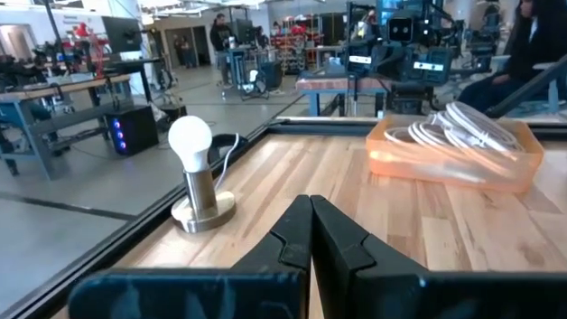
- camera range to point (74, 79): 314.5 centimetres
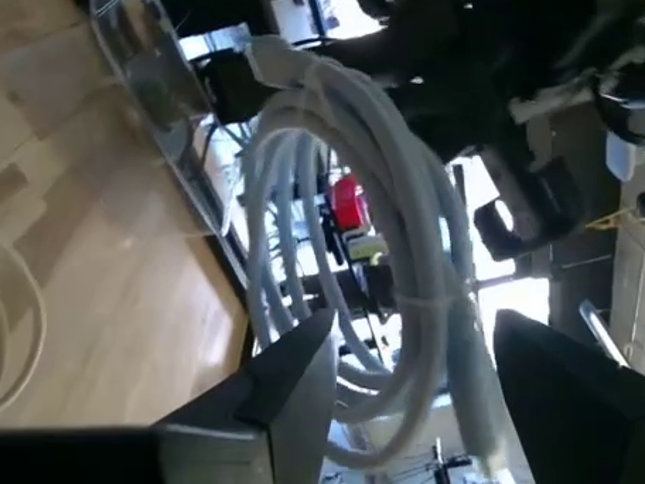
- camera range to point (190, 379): 57.5 centimetres
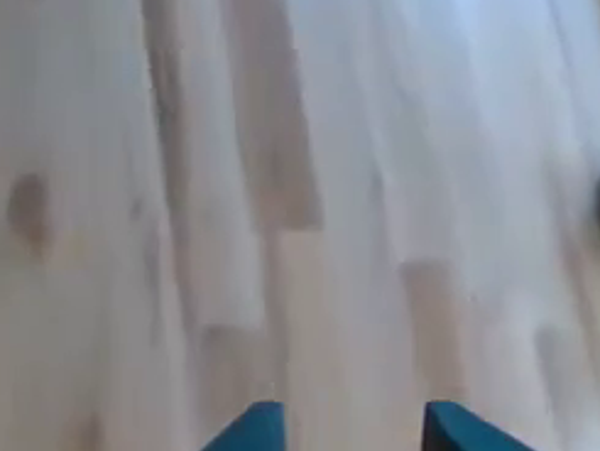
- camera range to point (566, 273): 51.3 centimetres
